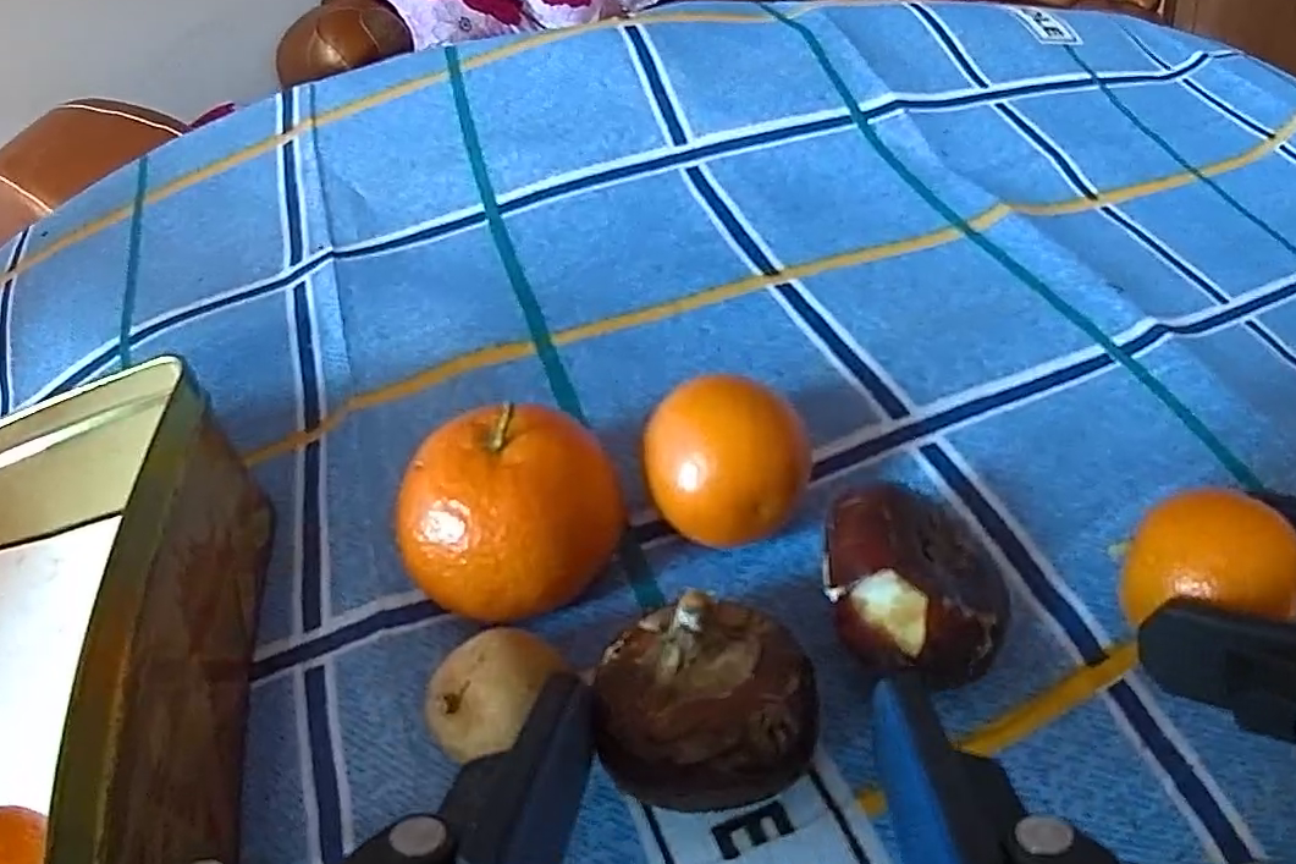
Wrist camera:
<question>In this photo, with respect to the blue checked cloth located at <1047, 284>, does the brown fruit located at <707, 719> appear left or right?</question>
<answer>left</answer>
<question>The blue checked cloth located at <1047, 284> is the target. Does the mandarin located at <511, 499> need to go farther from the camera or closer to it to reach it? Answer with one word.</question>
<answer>farther</answer>
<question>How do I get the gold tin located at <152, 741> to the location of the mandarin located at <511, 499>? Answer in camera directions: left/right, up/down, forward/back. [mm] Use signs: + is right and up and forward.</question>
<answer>[63, 43, 35]</answer>
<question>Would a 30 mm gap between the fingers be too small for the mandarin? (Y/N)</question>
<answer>Y.</answer>
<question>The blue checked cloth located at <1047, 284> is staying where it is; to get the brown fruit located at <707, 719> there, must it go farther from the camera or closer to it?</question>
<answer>farther</answer>
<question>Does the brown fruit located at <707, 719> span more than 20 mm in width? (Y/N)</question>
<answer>Y.</answer>
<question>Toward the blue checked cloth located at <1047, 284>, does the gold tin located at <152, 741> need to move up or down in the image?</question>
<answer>up</answer>
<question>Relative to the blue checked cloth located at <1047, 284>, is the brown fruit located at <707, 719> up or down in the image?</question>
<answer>down</answer>
